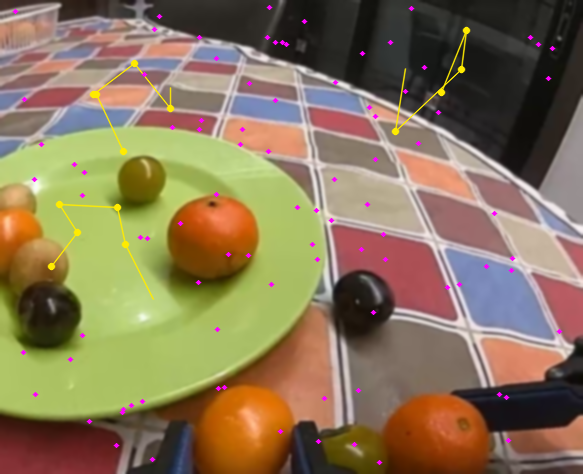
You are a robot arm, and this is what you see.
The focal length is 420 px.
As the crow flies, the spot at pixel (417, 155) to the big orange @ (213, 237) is twenty-eight centimetres.
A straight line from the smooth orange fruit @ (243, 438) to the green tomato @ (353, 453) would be four centimetres long.
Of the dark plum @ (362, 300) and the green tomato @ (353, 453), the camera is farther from the dark plum.
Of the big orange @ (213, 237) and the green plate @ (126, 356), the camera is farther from the big orange.
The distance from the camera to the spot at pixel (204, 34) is seventy centimetres.
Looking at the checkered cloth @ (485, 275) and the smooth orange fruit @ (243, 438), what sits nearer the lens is the smooth orange fruit.
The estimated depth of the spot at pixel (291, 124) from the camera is thirty-eight centimetres.
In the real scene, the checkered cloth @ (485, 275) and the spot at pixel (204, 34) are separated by sixty-seven centimetres, point to point.
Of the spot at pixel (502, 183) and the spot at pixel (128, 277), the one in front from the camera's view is the spot at pixel (128, 277).
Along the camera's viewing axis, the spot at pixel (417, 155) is thirty-eight centimetres out.
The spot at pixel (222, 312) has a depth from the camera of sixteen centimetres.
